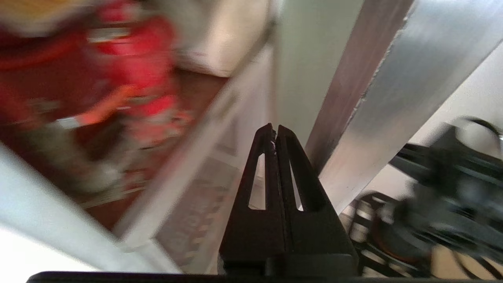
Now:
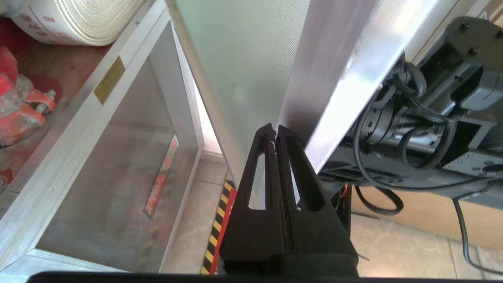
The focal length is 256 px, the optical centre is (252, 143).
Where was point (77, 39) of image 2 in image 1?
[209, 70]
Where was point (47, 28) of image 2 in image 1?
[191, 60]
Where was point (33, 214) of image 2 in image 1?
[157, 209]
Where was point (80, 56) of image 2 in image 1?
[205, 84]
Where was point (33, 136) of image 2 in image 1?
[167, 145]
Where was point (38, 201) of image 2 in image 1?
[162, 200]
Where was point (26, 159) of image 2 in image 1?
[161, 163]
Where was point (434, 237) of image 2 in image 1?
out of view
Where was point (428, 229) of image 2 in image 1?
out of view
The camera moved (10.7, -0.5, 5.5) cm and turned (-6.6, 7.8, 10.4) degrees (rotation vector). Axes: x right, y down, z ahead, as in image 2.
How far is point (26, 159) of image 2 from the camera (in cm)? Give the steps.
Same point in image 1: (161, 163)
Lens distortion: small
Without the rotation = (161, 163) rotated by (6.6, -7.8, -10.4) degrees = (123, 154)
Disparity in x = 123 - 26 = 97 px
Pixels from centre = 123 - 252 = -129 px
Depth = (focal length · move right - pixels from centre · move ahead) / disparity = (256 · 10.7 - (-129) · 5.5) / 97 = (2739.2 - (-709.5)) / 97 = 3448.7 / 97 = 35.6 cm
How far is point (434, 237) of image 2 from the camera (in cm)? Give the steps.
Same point in image 1: out of view, so can't triangulate
Estimated depth ≈ 136.2 cm
